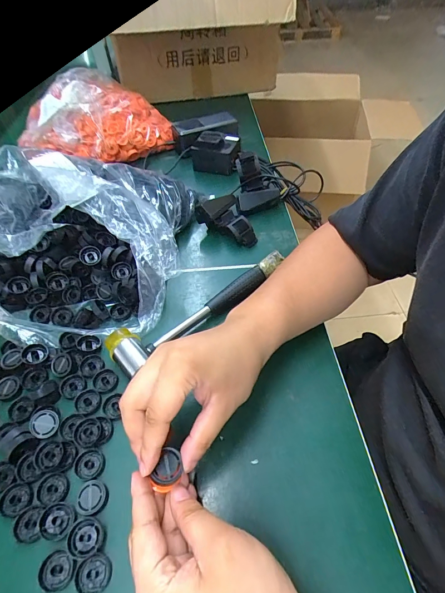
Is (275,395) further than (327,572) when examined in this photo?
Yes

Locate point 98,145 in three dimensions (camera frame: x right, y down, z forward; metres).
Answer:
(-0.233, -0.285, 0.593)

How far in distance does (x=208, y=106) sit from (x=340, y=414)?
821mm

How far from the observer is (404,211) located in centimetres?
29.6

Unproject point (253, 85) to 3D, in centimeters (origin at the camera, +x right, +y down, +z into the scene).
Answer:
(8.5, -57.0, 84.8)

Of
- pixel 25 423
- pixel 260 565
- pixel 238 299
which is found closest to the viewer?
pixel 260 565

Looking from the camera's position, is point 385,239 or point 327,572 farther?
point 385,239

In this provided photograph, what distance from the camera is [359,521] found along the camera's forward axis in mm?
258

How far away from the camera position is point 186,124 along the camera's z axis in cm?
61.5

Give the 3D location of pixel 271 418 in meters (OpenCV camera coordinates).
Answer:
(0.048, 0.121, 0.313)

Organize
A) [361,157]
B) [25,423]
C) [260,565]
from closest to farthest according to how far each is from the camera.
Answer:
[260,565] → [25,423] → [361,157]

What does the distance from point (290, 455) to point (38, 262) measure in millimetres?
382

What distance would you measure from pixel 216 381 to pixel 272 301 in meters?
0.104

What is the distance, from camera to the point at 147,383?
23.6 cm

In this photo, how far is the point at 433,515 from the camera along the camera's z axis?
285 mm

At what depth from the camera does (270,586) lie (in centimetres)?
17.6

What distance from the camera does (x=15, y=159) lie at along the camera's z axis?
0.388 metres

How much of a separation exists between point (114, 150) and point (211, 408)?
55.2 cm

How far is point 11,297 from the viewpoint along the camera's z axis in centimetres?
39.8

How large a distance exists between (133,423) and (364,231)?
29.8 centimetres

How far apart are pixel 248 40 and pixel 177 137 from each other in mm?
271

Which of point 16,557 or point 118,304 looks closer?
point 16,557

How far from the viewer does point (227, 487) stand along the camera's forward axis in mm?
276
